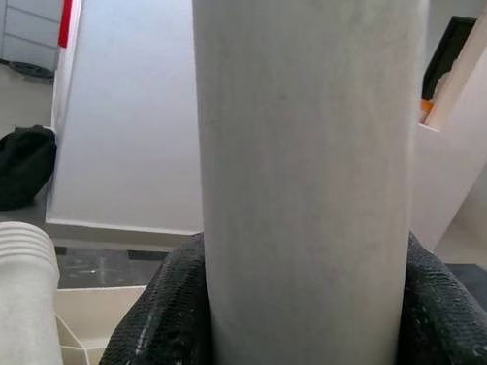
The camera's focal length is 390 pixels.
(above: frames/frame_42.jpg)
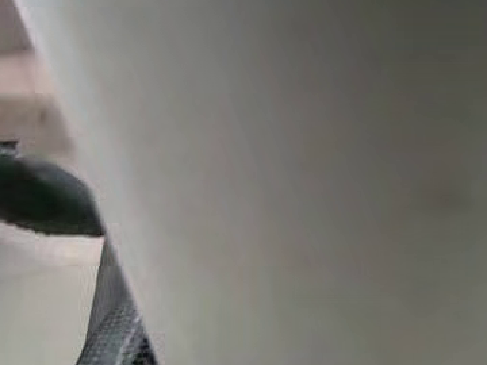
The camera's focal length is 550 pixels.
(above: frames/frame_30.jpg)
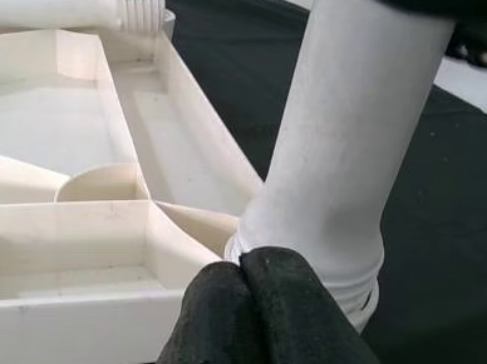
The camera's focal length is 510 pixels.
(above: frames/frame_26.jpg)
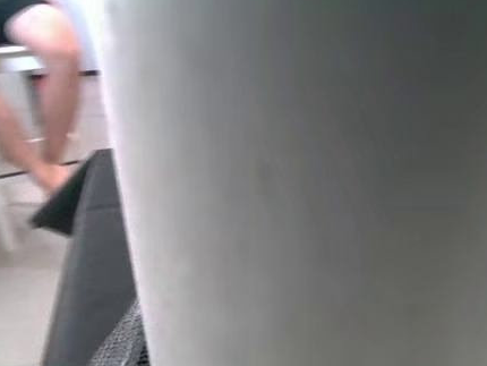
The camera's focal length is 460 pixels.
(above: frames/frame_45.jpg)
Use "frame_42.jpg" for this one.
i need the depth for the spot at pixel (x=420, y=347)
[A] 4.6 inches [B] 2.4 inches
B

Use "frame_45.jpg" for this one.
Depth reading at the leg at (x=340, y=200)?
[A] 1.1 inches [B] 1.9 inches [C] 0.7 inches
B

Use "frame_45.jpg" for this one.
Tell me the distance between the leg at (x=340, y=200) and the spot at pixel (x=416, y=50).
0.6 inches.

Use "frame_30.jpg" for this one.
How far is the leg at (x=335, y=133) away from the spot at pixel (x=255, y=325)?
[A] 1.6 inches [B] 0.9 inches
B

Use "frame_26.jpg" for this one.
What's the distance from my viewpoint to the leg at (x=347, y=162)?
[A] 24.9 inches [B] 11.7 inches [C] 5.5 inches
C

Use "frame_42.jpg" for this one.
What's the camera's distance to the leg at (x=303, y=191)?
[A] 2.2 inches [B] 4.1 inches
A

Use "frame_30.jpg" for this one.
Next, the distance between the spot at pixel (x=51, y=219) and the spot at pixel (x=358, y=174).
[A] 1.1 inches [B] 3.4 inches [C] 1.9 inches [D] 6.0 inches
D

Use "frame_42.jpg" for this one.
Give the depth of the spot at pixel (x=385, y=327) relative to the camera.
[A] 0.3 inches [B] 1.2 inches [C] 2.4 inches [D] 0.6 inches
C

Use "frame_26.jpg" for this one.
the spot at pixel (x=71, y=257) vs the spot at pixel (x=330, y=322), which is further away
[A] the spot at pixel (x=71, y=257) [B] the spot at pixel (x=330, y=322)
A

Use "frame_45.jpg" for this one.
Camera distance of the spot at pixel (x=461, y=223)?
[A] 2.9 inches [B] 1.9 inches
B

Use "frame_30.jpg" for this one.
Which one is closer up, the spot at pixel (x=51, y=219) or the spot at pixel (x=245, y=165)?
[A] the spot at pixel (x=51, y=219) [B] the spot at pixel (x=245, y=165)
B

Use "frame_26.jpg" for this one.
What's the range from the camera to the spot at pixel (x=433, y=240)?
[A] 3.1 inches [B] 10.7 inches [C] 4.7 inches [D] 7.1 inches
B

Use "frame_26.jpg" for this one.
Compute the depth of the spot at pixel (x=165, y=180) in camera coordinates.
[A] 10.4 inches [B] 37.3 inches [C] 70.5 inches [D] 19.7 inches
A

